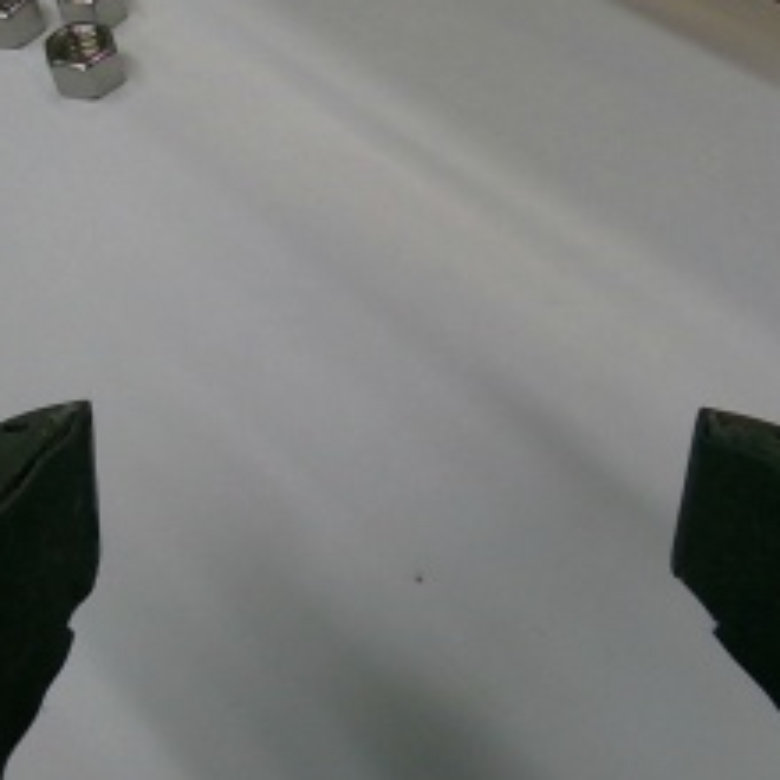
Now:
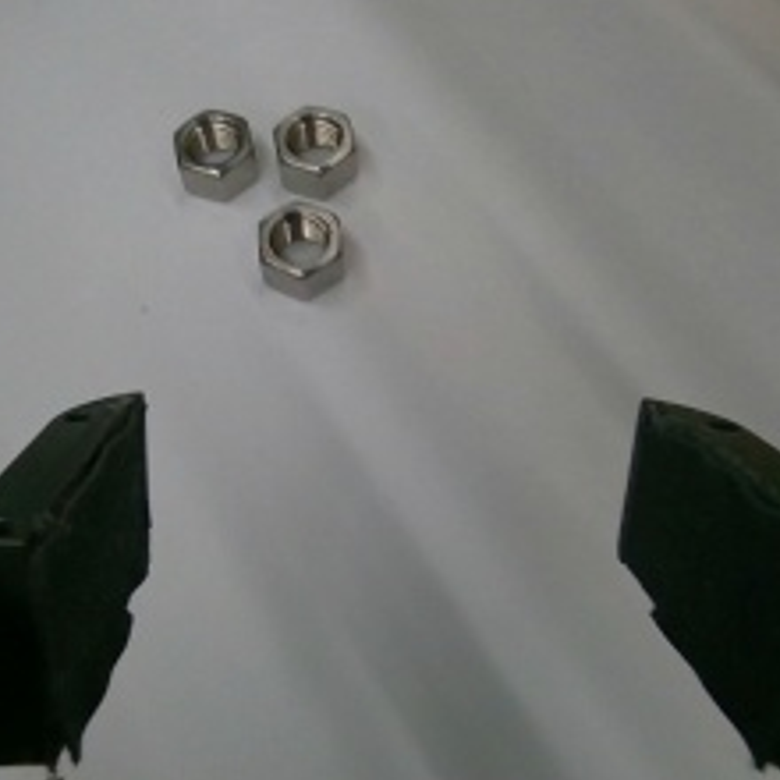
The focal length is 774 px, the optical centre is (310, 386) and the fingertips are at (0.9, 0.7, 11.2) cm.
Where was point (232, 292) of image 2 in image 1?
[32, 105]
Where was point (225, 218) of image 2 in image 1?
[18, 59]
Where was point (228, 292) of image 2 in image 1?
[28, 106]
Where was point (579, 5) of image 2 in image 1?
out of view
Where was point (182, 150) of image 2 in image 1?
out of view
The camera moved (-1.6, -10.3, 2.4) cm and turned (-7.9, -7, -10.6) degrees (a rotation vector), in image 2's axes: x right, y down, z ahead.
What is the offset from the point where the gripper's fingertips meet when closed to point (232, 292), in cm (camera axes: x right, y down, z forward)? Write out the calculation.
In image 1: (32, 105)
Lens distortion: small
Corrected for the turn = (32, 105) rotated by (7.9, 7, 10.6) degrees = (187, -51)
Disparity in y = -51 - 292 = -343 px
Pixels from centre = -51 - 386 = -437 px
Depth = (focal length * move down - pixels from centre * move ahead) / disparity = (774 * (-10.3) - (-437) * 2.4) / (-343) = (-7972.2 - (-1048.8)) / (-343) = -6923.4 / (-343) = 20.2 cm
Right of the camera = (x - centre x) * depth / focal length = (232 - 310) * 20.2 / 774 = -2.0 cm
Down from the camera = (y - centre y) * depth / focal length = (292 - 386) * 20.2 / 774 = -2.5 cm
Offset = (right, down, depth) - fingertips = (-2.0, -2.5, 20.2) - (0.9, 0.7, 11.2) = (-2.9, -3.2, 9.0) cm
Between the fingers? no
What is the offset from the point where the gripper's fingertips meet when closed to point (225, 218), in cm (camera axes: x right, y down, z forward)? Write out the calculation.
In image 1: (18, 59)
Lens distortion: small
Corrected for the turn = (18, 59) rotated by (7.9, 7, 10.6) degrees = (181, -104)
Disparity in y = -104 - 218 = -322 px
Pixels from centre = -104 - 386 = -490 px
Depth = (focal length * move down - pixels from centre * move ahead) / disparity = (774 * (-10.3) - (-490) * 2.4) / (-322) = (-7972.2 - (-1176)) / (-322) = -6796.2 / (-322) = 21.1 cm
Right of the camera = (x - centre x) * depth / focal length = (225 - 310) * 21.1 / 774 = -2.3 cm
Down from the camera = (y - centre y) * depth / focal length = (218 - 386) * 21.1 / 774 = -4.6 cm
Offset = (right, down, depth) - fingertips = (-2.3, -4.6, 21.1) - (0.9, 0.7, 11.2) = (-3.2, -5.3, 9.9) cm
Between the fingers? no
